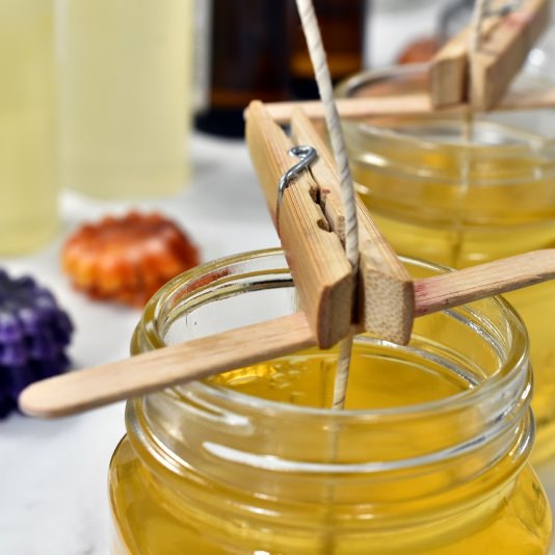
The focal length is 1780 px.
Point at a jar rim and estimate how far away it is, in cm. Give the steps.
Position in the image: (271, 406)
Endpoints: (137, 325), (514, 378)
Size in the image = sqrt((514 - 137)**2 + (378 - 325)**2) = 381 px
Physical size ~ 7.5 cm
Distance from the camera = focal length * physical size / size in the image = 1780 * 7.5 / 381 = 35.0 cm
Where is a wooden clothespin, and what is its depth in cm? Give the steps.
Position in the image: (324, 238)
Endpoints: (252, 103), (395, 342)
Size in the image = sqrt((395 - 252)**2 + (342 - 103)**2) = 279 px
Physical size ~ 5.4 cm
Distance from the camera = focal length * physical size / size in the image = 1780 * 5.4 / 279 = 34.5 cm
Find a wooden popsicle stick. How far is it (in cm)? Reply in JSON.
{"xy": [267, 341], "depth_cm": 33.6}
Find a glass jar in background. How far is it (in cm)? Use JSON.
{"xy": [495, 220], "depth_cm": 45.0}
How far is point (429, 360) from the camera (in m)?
0.387
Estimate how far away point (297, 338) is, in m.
0.337
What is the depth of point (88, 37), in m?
0.590
